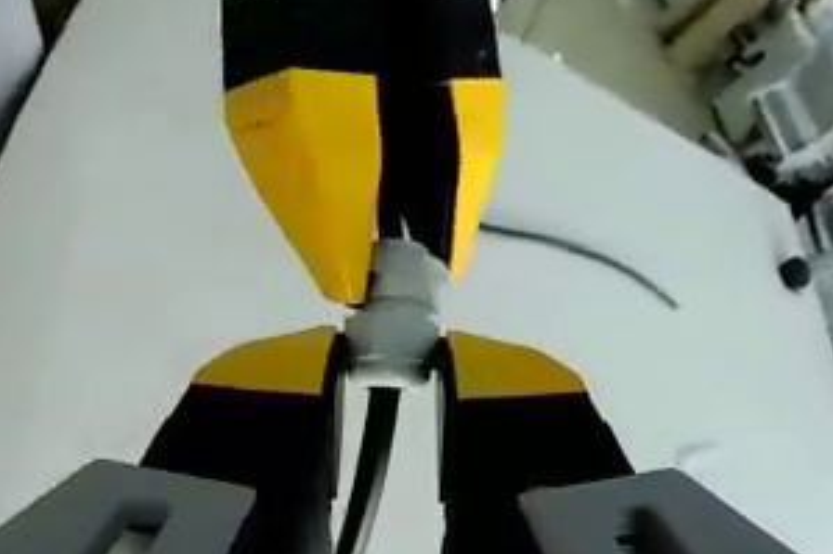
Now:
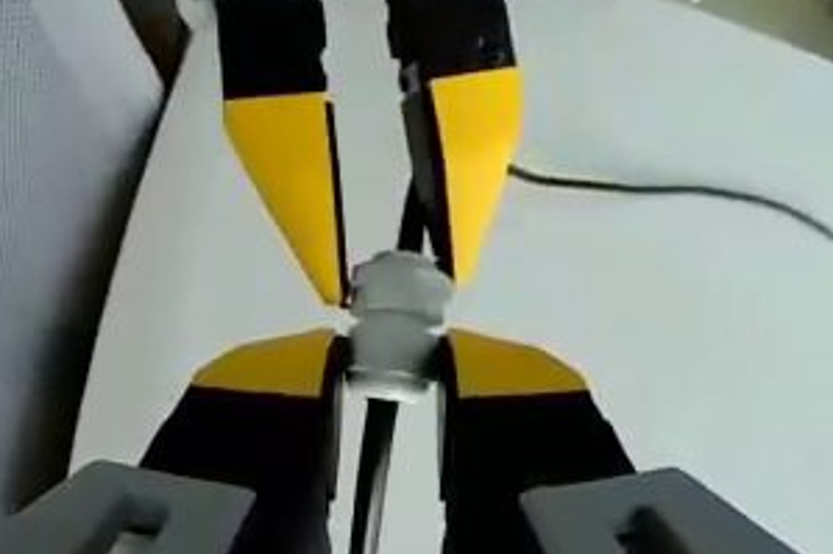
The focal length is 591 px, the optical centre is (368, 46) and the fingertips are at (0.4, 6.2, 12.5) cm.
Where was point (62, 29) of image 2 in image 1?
out of view
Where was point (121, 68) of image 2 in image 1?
[8, 19]
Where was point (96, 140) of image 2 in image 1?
out of view
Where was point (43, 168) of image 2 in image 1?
out of view
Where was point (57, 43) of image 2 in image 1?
out of view
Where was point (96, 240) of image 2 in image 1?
out of view
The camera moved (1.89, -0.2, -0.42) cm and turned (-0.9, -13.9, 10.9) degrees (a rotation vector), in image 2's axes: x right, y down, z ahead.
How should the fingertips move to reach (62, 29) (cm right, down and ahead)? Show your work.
Same point in image 1: out of view, so can't triangulate
Estimated depth ≈ 27.7 cm
Right of the camera ≈ -15.9 cm
Down from the camera ≈ -0.9 cm
Offset = (right, down, depth) − fingertips = (-15.9, -0.9, 27.7) − (0.4, 6.2, 12.5) = (-16.3, -7.1, 15.2) cm
Would the fingertips close on that exact spot? no
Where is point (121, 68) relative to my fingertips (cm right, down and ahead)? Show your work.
Same point in image 1: (8, 19)
Lens distortion: too large to triangulate
Estimated depth ≈ 32.3 cm
Right of the camera ≈ -14.4 cm
Down from the camera ≈ 1.3 cm
Offset = (right, down, depth) − fingertips = (-14.4, 1.3, 32.3) − (0.4, 6.2, 12.5) = (-14.8, -4.9, 19.8) cm
Would the fingertips close on that exact spot? no
